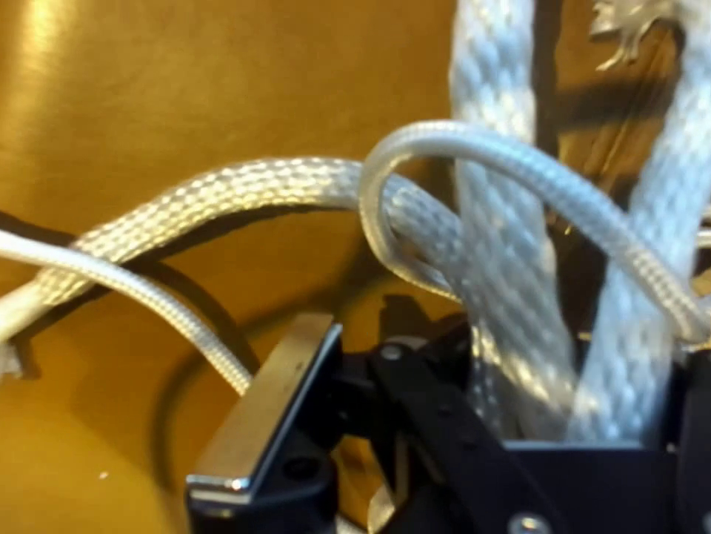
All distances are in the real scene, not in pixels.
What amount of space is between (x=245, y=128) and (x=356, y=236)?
5.1 cm

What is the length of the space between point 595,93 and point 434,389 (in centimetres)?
11.3

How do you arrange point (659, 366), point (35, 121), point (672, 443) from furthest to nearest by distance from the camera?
point (35, 121) → point (659, 366) → point (672, 443)

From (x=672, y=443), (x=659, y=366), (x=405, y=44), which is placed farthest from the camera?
(x=405, y=44)

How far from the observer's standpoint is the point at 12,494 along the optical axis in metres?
0.212

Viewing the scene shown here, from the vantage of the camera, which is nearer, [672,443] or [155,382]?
[672,443]

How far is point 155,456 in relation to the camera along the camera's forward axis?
202 millimetres

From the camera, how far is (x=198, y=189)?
0.169m

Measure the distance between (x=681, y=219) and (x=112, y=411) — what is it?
0.191 metres

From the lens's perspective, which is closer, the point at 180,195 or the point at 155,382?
the point at 180,195

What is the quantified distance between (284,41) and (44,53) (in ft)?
0.261

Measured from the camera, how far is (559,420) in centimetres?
12.2

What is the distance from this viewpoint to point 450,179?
0.543 ft

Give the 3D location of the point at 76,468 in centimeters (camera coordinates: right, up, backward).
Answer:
(-10.1, -7.3, -20.7)

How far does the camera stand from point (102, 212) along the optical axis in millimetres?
192

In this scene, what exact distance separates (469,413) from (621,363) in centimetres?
4.5

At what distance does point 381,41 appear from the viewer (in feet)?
0.563

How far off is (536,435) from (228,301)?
110mm

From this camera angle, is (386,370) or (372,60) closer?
(386,370)

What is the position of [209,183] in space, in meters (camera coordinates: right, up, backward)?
(-0.044, 0.025, -0.168)

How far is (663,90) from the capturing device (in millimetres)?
158

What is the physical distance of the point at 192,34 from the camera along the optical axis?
17.9cm

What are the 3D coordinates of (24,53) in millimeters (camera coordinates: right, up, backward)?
(-107, 70, -187)
